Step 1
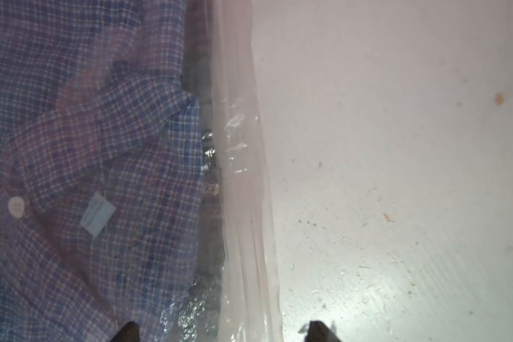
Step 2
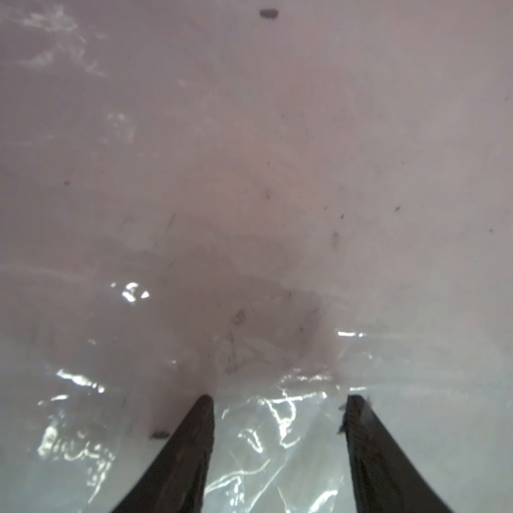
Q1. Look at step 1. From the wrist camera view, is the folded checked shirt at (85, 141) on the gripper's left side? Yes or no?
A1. Yes

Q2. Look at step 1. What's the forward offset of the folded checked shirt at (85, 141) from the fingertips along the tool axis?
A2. About 3.4 inches, forward only.

